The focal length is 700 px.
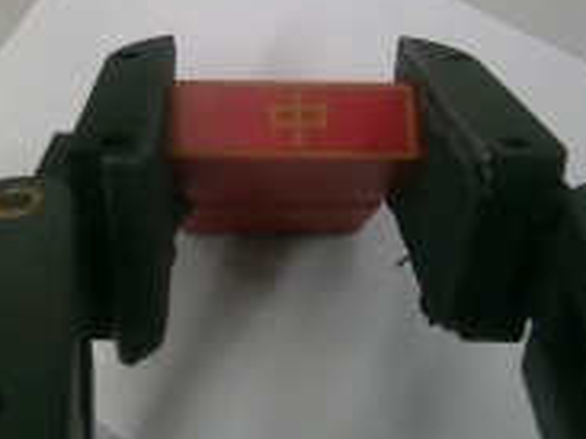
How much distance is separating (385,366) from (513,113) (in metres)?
0.055

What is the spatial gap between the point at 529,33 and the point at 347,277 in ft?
0.211

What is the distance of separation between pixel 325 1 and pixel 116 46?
4.3 centimetres

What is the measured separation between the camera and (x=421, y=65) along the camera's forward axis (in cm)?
10.1

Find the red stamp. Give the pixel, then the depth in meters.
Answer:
(289, 155), 0.096 meters

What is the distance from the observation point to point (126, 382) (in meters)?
0.120

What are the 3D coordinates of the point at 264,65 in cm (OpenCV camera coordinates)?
(-0.6, -3.1, 13.6)

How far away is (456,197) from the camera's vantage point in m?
0.089

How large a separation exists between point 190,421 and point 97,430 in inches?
0.62

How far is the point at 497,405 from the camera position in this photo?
0.414ft

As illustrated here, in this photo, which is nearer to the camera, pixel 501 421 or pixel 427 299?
pixel 427 299

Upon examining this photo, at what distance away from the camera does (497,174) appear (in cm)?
8.1

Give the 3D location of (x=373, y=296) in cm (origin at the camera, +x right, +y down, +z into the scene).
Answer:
(1.4, 1.4, 12.8)

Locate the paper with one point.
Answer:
(328, 392)

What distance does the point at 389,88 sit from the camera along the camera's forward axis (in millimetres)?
101

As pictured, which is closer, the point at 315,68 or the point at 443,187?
the point at 443,187

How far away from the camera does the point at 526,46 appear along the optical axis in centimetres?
14.4

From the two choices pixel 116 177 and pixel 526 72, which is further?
pixel 526 72

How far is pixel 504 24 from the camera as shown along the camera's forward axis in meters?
0.144
